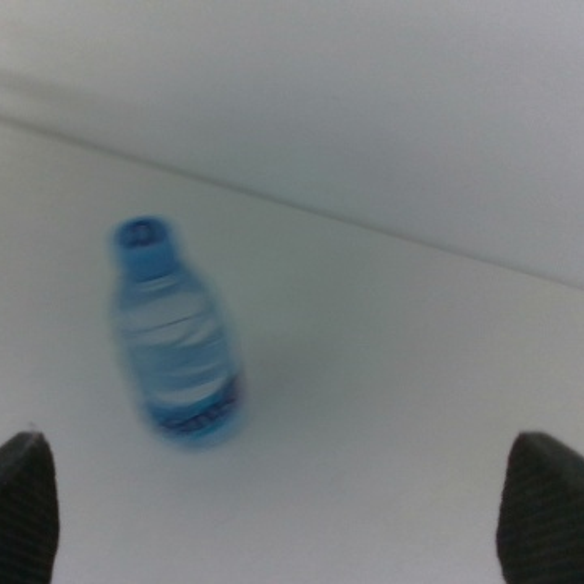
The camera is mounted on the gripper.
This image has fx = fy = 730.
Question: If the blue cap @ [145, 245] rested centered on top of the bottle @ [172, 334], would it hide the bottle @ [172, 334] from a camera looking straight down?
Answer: no

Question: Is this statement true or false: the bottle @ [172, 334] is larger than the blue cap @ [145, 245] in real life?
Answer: true

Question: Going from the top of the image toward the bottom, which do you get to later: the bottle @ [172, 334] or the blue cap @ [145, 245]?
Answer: the bottle

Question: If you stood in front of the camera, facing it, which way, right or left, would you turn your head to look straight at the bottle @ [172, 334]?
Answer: right

